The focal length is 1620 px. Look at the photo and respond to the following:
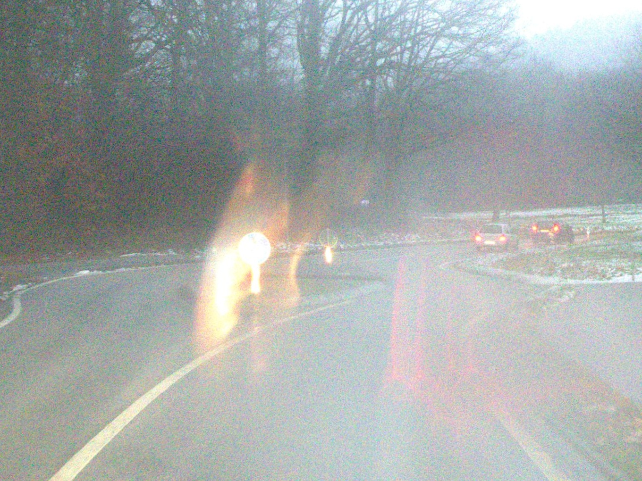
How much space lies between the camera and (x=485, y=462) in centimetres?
1033

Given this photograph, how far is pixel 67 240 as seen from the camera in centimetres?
5400

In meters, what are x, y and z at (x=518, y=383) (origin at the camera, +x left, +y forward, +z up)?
(-1.92, 15.71, -1.38)

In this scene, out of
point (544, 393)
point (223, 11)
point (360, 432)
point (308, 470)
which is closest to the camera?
point (308, 470)

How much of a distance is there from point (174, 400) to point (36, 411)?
1382 mm

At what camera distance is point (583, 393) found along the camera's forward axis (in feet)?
42.5

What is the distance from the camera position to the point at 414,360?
60.3 ft

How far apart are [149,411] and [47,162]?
4656 cm

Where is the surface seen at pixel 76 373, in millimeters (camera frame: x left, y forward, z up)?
(2455, 16230, -1329)

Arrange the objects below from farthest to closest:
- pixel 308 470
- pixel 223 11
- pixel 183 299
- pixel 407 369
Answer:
pixel 223 11 → pixel 183 299 → pixel 407 369 → pixel 308 470

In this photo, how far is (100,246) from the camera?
61.3 metres

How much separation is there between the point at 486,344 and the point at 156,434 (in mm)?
9271

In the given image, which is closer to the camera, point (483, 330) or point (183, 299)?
point (483, 330)

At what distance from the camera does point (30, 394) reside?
14422 mm

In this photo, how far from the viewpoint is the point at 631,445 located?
10.4 meters

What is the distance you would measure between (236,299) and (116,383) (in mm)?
14513

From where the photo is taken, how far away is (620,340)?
18991 millimetres

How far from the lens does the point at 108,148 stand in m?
64.4

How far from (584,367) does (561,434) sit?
364 centimetres

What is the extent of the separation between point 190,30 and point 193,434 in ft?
77.4

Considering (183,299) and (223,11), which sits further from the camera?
(223,11)

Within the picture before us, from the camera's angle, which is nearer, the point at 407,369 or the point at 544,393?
the point at 544,393

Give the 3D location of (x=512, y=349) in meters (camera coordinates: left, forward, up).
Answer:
(-2.17, 18.36, -1.23)
